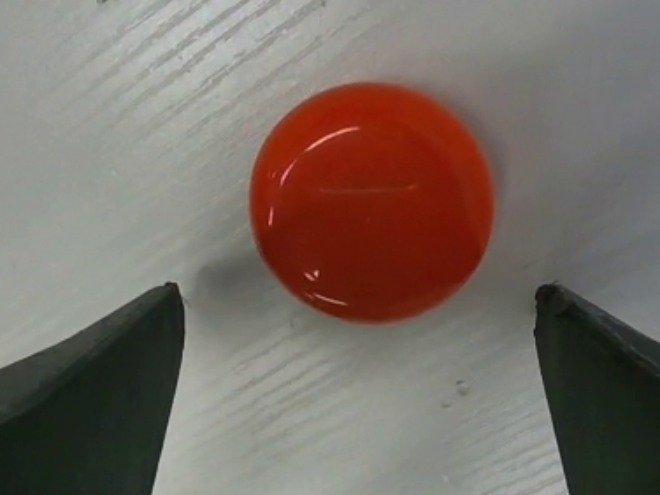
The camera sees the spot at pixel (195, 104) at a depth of 6 inches.
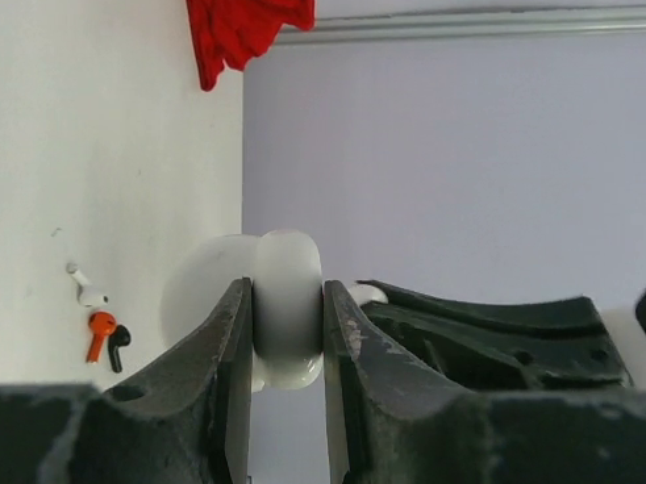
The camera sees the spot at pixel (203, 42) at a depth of 21 inches.
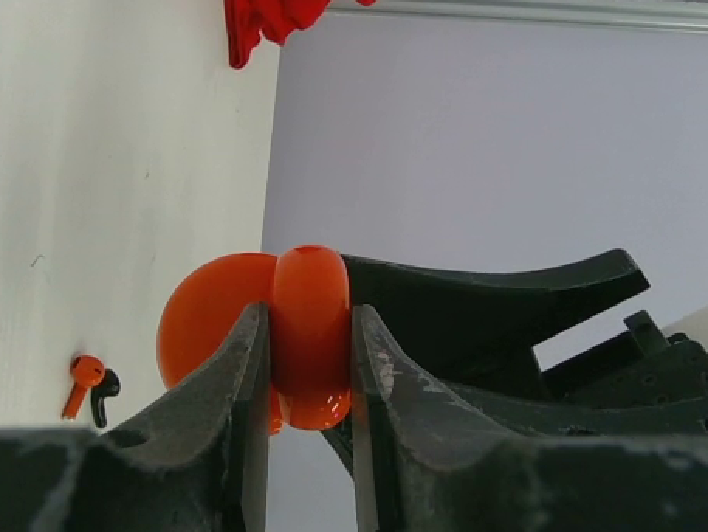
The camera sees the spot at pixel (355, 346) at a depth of 5 inches.
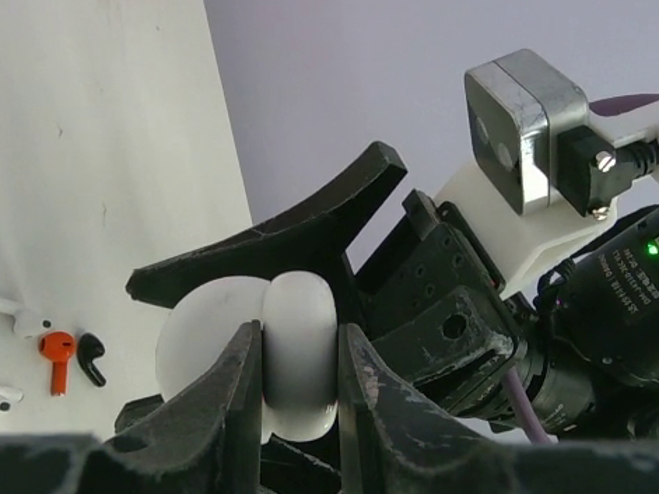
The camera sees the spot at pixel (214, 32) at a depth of 28 inches.
